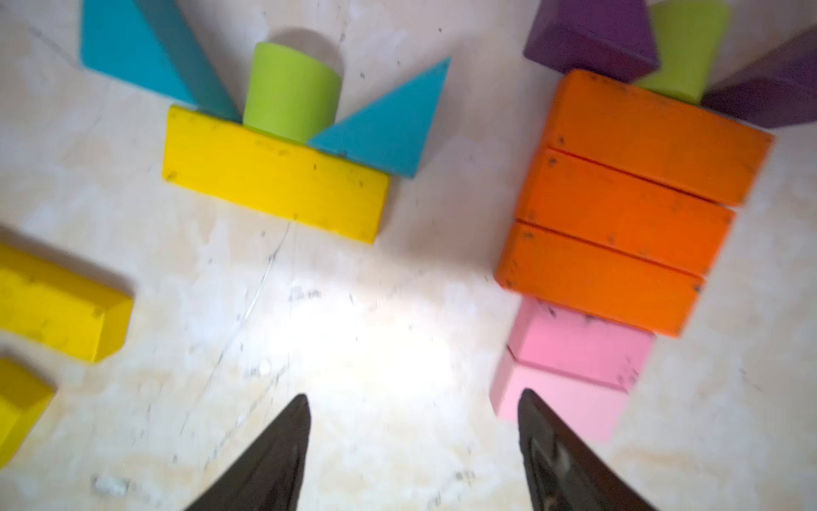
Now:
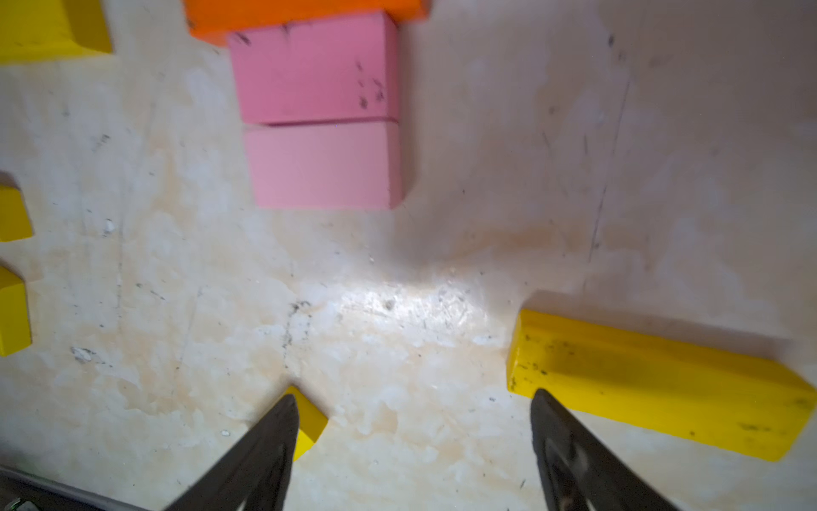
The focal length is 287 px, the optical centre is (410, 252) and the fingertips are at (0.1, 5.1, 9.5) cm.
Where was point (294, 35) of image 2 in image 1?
[592, 325]
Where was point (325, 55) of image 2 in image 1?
[608, 344]
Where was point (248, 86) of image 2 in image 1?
[537, 339]
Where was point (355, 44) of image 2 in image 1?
[631, 346]
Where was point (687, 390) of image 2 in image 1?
out of view
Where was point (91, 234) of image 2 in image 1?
[227, 369]
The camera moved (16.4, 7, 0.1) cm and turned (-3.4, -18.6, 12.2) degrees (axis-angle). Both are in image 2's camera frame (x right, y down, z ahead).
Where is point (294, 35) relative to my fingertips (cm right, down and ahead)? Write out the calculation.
Same point in image 1: (592, 325)
Lens distortion: small
Corrected for the turn = (592, 325) rotated by (3.4, 18.6, -12.2) degrees = (776, 264)
Parallax in x = 776 - 294 = 482 px
Pixels from centre = 776 - 410 = 366 px
Depth = (focal length · move right - pixels from centre · move ahead) / parallax = (287 · 16.4 - 366 · 0.1) / 482 = (4706.8 - 36.6) / 482 = 4670.2 / 482 = 9.7 cm
Right of the camera ≈ -3.9 cm
Down from the camera ≈ -6.8 cm
Offset = (right, down, depth) - fingertips = (-3.9, -6.8, 9.7) - (0.1, 5.1, 9.5) = (-4.0, -11.9, 0.2) cm
Between the fingers? no
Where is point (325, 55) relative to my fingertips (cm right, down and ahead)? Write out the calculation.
Same point in image 1: (608, 344)
Lens distortion: small
Corrected for the turn = (608, 344) rotated by (3.4, 18.6, -12.2) degrees = (810, 285)
Parallax in x = 810 - 325 = 485 px
Pixels from centre = 810 - 410 = 400 px
Depth = (focal length · move right - pixels from centre · move ahead) / parallax = (287 · 16.4 - 400 · 0.1) / 485 = (4706.8 - 40) / 485 = 4666.8 / 485 = 9.6 cm
Right of the camera ≈ -2.9 cm
Down from the camera ≈ -6.2 cm
Offset = (right, down, depth) - fingertips = (-2.9, -6.2, 9.6) - (0.1, 5.1, 9.5) = (-3.0, -11.3, 0.1) cm
Between the fingers? no
